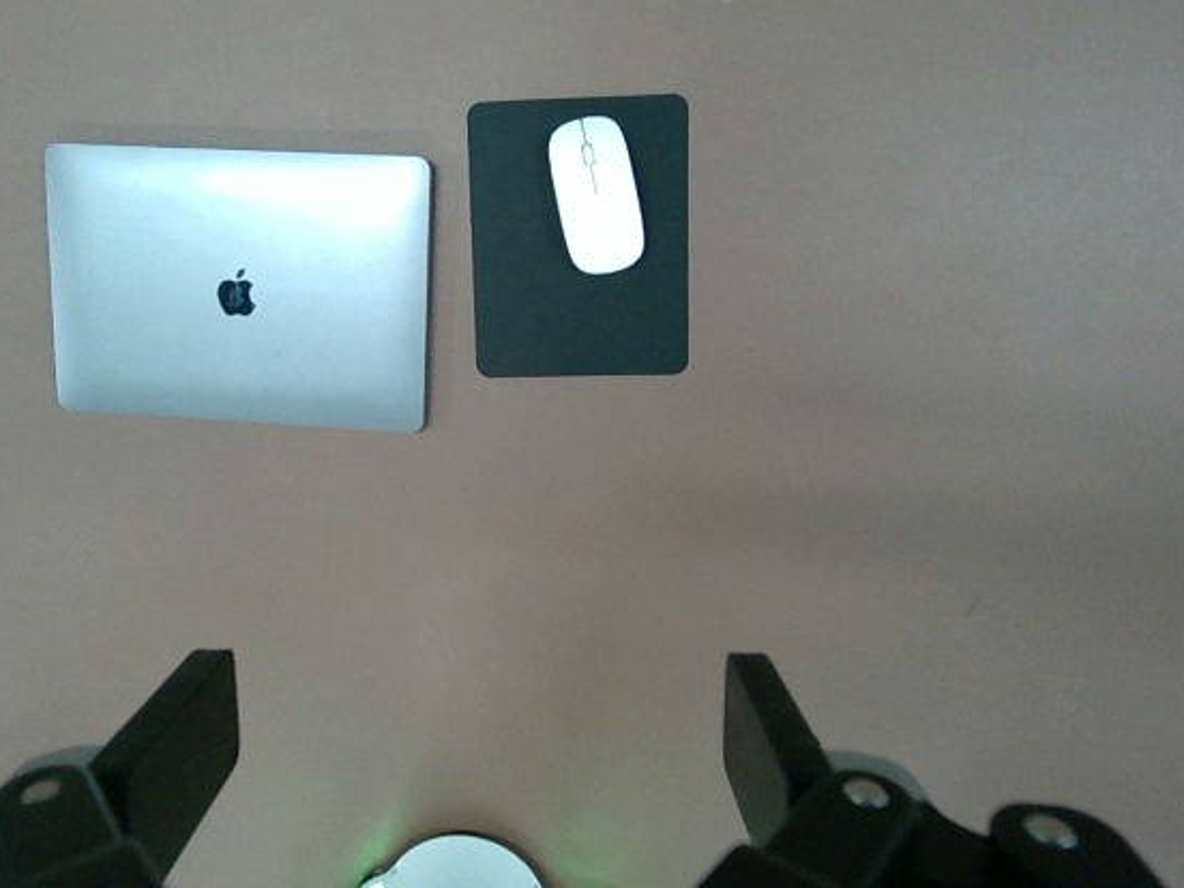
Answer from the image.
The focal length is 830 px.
Which is smaller in the real world: the silver laptop at [237, 286] or the mouse at [590, 157]?
Answer:
mouse
The mouse at [590, 157] stays put; if you carried the silver laptop at [237, 286] there, would you move it right or left across the image?
Answer:
right
